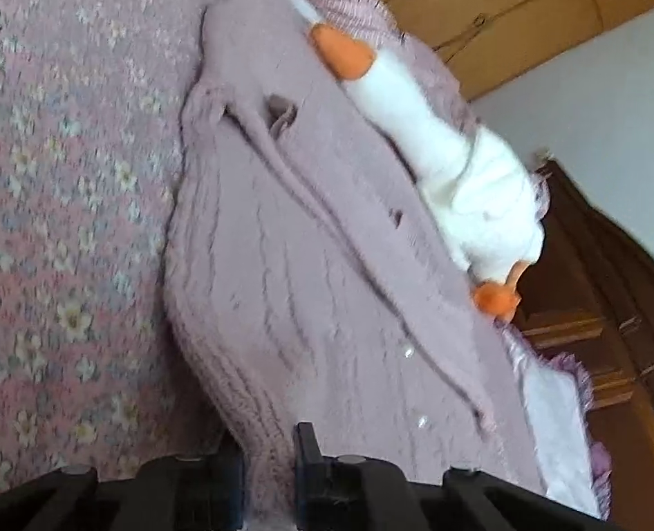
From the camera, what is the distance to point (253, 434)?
133 mm

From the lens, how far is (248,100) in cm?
35.5

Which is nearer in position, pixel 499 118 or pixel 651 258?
pixel 651 258

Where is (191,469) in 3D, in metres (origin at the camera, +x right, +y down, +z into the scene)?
(-0.027, 0.042, 0.098)

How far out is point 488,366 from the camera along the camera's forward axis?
86.4 centimetres

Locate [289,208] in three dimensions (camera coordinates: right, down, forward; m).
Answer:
(-0.024, -0.037, 0.331)

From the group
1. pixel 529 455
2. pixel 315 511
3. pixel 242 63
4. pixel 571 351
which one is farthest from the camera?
pixel 571 351

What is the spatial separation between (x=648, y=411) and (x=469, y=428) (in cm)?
120.7

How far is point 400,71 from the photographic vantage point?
91.3 cm

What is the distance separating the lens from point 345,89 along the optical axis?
889mm

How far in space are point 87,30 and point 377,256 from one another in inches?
12.25

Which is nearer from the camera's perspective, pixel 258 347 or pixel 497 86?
pixel 258 347

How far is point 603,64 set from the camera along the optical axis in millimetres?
2585

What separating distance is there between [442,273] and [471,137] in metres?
0.411

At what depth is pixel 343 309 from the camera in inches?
12.86

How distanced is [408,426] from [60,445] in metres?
0.260

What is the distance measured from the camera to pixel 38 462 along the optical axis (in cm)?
10.2

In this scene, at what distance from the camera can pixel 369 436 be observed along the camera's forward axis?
0.884ft

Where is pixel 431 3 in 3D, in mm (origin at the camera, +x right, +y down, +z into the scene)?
(619, -1485, 2650)

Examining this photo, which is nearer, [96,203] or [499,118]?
[96,203]

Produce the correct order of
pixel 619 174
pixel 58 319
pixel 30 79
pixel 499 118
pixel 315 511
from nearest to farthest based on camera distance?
pixel 315 511 < pixel 58 319 < pixel 30 79 < pixel 619 174 < pixel 499 118

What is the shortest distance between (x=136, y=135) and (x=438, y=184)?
96.4cm

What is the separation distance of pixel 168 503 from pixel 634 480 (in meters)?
1.511
